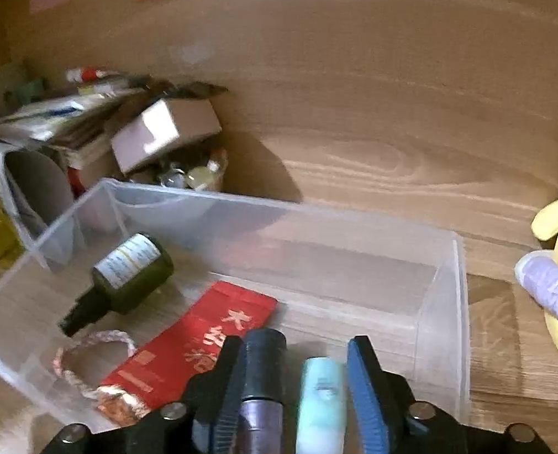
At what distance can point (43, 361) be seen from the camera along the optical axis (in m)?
0.19

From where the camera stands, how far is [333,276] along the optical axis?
0.733ft

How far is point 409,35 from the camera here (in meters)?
0.21

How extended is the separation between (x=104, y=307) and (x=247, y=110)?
20.4 cm

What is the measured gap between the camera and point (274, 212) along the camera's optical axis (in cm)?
20.7

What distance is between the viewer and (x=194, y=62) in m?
0.28

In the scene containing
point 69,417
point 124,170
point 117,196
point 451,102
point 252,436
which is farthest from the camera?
point 124,170

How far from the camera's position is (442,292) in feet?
0.57

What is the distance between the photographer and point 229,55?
0.27 metres

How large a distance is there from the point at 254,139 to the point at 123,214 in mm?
136

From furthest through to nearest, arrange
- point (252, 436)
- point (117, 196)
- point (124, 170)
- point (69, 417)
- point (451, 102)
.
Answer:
point (124, 170) > point (117, 196) > point (451, 102) > point (69, 417) > point (252, 436)

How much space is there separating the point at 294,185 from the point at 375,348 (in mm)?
177

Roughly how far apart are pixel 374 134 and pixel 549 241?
0.18 meters

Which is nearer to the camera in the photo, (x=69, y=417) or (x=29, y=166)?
(x=69, y=417)

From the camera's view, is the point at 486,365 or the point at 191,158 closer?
the point at 486,365

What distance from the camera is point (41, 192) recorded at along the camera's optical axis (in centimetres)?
24.6

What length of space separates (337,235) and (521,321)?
16.3 cm

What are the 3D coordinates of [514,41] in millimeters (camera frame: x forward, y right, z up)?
(177, 166, 141)

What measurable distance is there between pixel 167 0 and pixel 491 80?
280 millimetres

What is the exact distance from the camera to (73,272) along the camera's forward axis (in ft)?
0.72

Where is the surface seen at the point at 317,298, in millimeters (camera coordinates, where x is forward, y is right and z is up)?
(238, 28, -51)

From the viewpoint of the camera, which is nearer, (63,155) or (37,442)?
(37,442)

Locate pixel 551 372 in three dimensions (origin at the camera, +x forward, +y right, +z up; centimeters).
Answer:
(16.6, 19.2, -9.7)
